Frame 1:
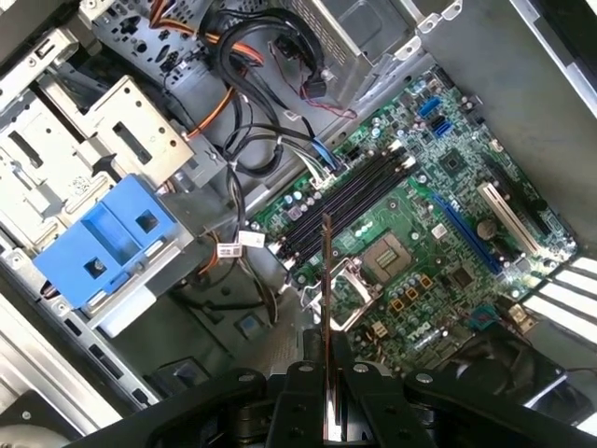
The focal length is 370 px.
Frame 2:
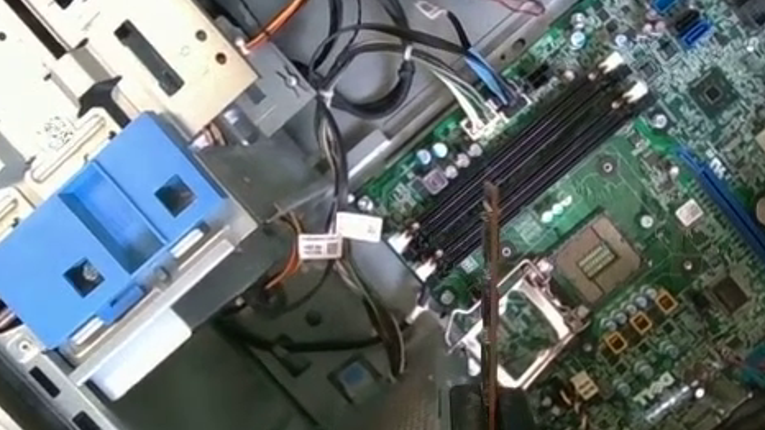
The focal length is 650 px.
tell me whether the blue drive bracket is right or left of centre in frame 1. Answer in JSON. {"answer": "left"}
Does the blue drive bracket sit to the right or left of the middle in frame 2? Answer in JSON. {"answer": "left"}
